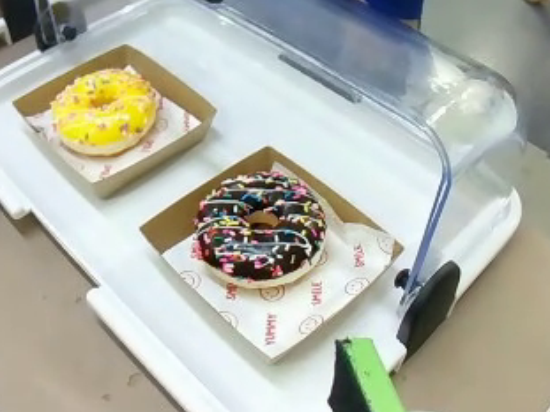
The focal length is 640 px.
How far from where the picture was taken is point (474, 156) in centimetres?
32.1

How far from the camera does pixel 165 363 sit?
39.5 centimetres

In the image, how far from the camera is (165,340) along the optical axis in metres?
0.426

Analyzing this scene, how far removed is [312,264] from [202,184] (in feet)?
0.341

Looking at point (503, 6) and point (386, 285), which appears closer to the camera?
point (386, 285)

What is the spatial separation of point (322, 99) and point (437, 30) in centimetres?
189.6

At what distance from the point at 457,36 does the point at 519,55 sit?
0.807ft

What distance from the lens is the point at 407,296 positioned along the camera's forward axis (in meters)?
0.390

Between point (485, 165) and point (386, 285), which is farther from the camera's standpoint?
point (386, 285)

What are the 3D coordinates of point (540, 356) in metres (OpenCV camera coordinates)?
(0.192, 0.110, 0.428)

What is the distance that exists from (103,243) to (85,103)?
135 millimetres

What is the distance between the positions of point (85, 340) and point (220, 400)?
10.5 centimetres

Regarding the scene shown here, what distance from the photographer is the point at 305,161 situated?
53.8 centimetres

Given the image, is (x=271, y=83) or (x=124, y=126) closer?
(x=124, y=126)

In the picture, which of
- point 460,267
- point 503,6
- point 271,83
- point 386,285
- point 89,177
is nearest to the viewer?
point 460,267

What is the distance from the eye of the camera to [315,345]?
42.5 cm

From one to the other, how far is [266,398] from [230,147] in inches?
9.04

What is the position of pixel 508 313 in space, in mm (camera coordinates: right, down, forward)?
(174, 81, 450)

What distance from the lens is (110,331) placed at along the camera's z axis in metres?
0.432

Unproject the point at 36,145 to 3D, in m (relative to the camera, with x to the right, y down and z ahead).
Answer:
(-0.213, -0.052, 0.542)

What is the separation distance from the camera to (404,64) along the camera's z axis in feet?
1.132

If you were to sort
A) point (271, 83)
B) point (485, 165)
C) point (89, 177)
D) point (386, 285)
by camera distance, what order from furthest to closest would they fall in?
point (271, 83) → point (89, 177) → point (386, 285) → point (485, 165)

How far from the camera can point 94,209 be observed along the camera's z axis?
498 millimetres
